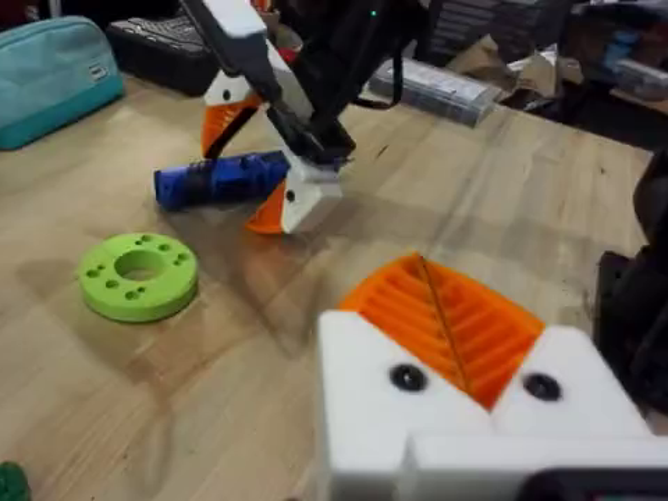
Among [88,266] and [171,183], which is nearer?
[88,266]

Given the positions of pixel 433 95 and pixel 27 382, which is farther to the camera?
pixel 433 95

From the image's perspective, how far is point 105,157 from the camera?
1.747 feet

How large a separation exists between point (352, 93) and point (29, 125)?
366 mm

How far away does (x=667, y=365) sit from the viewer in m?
0.412

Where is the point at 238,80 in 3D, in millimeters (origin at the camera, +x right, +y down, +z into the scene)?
(-82, -147, 433)

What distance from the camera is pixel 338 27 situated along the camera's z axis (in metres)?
0.373

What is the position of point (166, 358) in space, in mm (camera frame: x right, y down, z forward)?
(-116, 74, 341)

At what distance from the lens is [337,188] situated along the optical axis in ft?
1.400

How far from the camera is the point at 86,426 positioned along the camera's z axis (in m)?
0.291

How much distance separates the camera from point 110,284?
363mm

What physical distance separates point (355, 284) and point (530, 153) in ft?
1.451

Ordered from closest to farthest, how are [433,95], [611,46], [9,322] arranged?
[9,322] → [433,95] → [611,46]

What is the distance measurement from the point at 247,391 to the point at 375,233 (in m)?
0.235

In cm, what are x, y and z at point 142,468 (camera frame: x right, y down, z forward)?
(-10.8, 12.3, 27.8)

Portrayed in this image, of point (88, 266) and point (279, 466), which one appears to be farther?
point (88, 266)

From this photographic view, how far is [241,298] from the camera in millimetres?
403

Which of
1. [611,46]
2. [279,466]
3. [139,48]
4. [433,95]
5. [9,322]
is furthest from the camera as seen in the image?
[611,46]

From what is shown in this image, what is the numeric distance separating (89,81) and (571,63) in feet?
4.954

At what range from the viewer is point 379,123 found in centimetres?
74.7

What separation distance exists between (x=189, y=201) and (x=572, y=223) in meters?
0.435

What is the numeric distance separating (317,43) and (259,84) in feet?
0.319

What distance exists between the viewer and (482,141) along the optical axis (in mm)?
762
